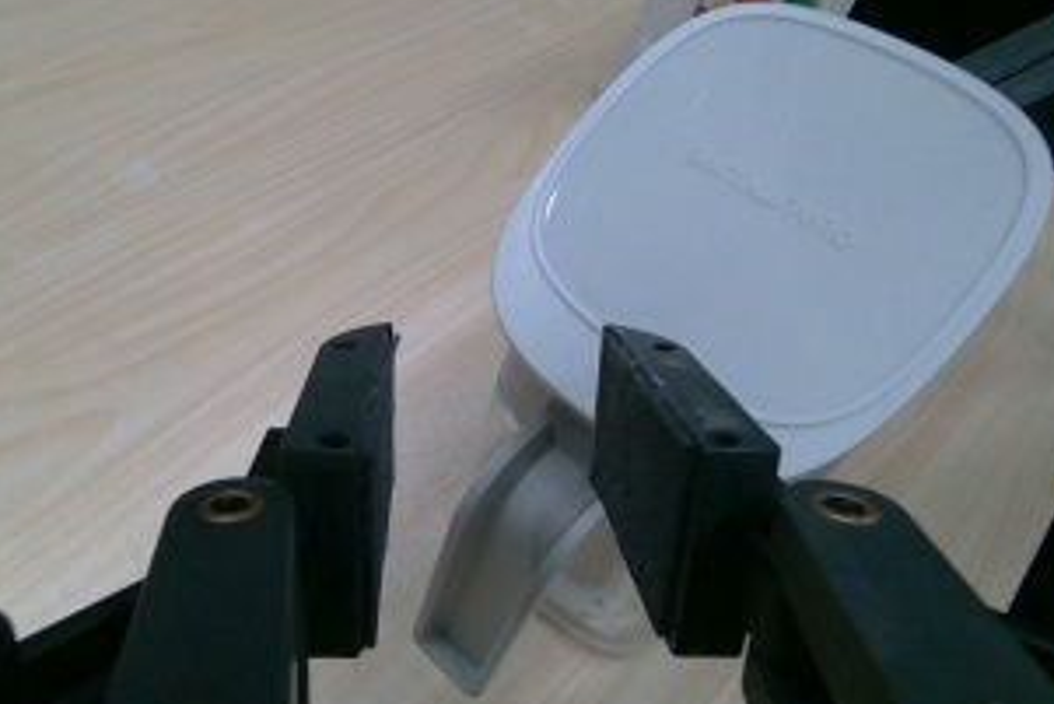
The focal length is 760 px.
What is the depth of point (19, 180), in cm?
30.1
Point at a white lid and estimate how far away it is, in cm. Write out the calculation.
Position in the image: (786, 204)
Endpoints: (599, 102), (933, 369)
Size in the image = sqrt((933 - 599)^2 + (369 - 102)^2) = 428 px
True size: about 7.3 cm
Distance = focal length * true size / size in the image = 760 * 7.3 / 428 = 13.0 cm
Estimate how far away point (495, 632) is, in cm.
15.7
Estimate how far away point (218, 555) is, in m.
0.068
